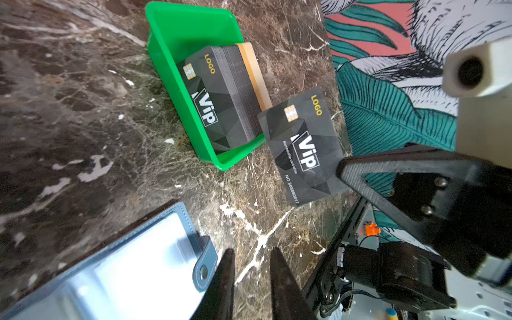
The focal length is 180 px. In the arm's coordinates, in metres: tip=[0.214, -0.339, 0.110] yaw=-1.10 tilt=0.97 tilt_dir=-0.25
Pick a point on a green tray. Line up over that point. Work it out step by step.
Green tray: pixel (187, 28)
Spot straight below the gripper: (177, 233)
Error right in the image ≈ -0.012 m, after correcting for the viewing angle (in raw pixels, the point is right of the landing spot)
Error up in the image ≈ 0.173 m
Image right, in the arm's axes = (cos(yaw), sin(yaw)) = (cos(-1.10), sin(-1.10)) = (0.454, -0.891)
Image up, in the arm's axes = (-sin(yaw), cos(yaw)) = (0.891, 0.454)
Move = error right · image right + error up · image up = -0.012 · (0.454, -0.891) + 0.173 · (0.891, 0.454) = (0.149, 0.089) m
New position = tip + move = (0.214, -0.339) + (0.149, 0.089) = (0.363, -0.250) m
Distance to move = √(0.149² + 0.089²) = 0.174 m
Lined up before the move (within 0.02 m)? 0.174 ≥ 0.02, so no
